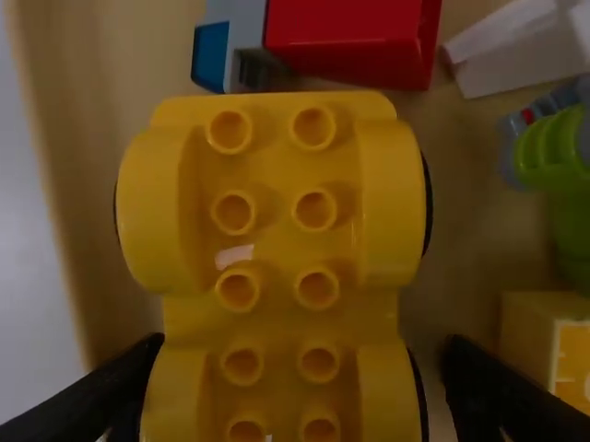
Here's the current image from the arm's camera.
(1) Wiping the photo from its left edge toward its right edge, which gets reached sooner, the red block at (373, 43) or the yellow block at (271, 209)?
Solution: the yellow block
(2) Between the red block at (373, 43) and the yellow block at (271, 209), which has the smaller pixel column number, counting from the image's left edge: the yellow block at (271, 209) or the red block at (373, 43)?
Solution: the yellow block
